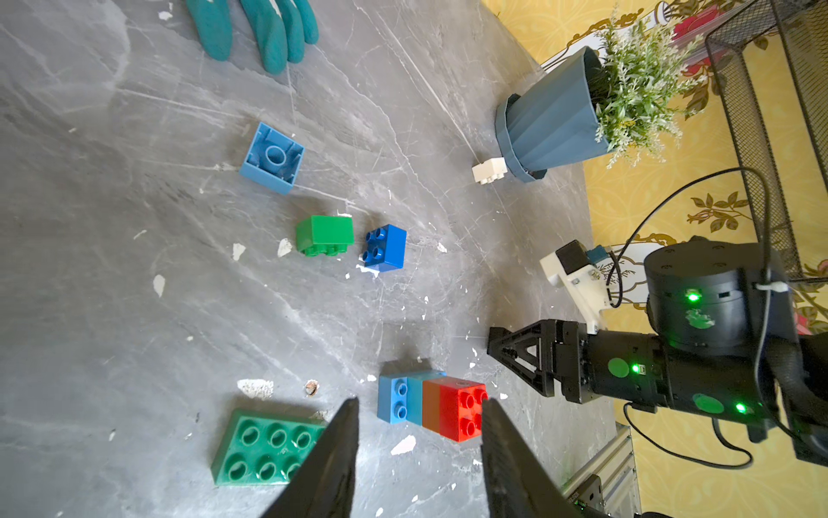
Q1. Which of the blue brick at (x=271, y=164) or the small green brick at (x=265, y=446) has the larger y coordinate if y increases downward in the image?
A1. the small green brick

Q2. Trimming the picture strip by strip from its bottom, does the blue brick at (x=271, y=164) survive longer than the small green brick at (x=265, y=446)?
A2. yes

